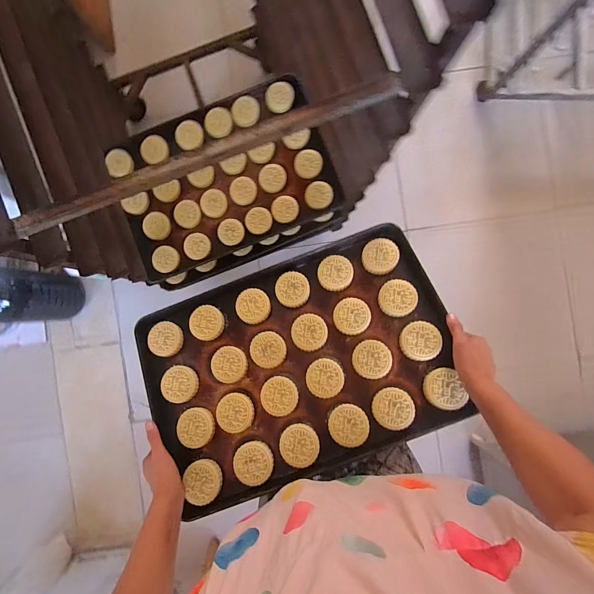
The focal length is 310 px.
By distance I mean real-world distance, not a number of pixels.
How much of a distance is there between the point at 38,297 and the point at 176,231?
1.786ft

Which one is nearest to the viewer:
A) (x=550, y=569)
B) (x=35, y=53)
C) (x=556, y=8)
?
(x=550, y=569)

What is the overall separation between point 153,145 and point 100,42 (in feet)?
2.23

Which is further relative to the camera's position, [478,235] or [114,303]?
[478,235]

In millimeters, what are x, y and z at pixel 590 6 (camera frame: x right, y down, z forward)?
(936, -929, 1079)

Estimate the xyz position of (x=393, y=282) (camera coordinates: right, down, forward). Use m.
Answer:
(0.187, -0.026, 0.621)

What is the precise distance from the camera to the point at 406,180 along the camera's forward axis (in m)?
1.23

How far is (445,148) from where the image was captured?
1.24 metres

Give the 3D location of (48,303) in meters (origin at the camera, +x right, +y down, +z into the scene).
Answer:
(-0.853, 0.023, 1.019)

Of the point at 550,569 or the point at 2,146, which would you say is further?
the point at 2,146

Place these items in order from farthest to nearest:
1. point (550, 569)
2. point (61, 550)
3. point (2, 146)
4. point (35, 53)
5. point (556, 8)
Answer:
point (61, 550)
point (556, 8)
point (35, 53)
point (2, 146)
point (550, 569)

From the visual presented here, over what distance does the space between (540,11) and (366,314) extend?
1.14 metres

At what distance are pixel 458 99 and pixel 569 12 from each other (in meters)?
0.35

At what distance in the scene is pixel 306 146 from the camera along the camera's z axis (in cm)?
85.8

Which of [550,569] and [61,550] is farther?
[61,550]

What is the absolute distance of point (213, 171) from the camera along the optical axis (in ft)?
2.84

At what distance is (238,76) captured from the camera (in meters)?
1.23

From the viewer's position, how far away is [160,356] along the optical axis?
0.62 meters

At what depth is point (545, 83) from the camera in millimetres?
1204

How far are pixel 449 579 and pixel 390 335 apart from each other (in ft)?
1.39

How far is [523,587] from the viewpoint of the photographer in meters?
0.20

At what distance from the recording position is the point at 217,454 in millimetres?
577

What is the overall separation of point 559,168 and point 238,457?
155.2 cm
